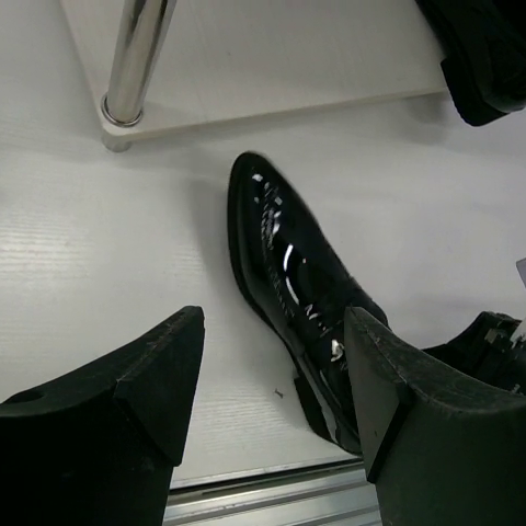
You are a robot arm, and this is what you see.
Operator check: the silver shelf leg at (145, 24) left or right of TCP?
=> left
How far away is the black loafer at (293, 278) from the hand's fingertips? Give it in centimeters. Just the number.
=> 20.8
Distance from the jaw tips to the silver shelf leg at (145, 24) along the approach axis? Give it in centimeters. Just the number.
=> 16.2
